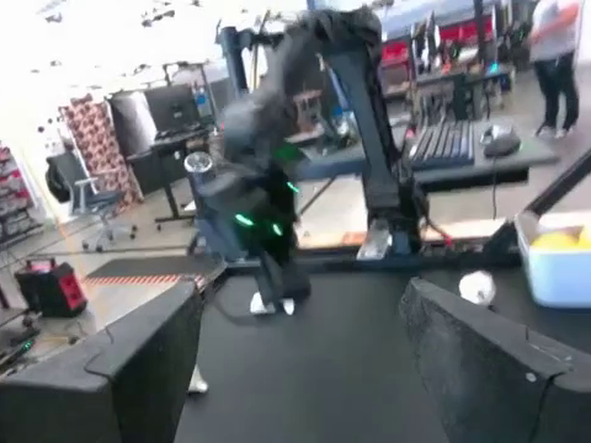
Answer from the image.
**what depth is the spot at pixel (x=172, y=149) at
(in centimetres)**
around 426.7 centimetres

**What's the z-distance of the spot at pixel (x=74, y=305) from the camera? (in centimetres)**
around 278.9 centimetres

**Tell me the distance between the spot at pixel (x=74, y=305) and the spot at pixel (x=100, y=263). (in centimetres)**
around 106.3 centimetres

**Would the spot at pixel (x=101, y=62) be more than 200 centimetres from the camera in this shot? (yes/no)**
yes

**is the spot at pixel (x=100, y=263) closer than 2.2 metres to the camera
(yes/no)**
no

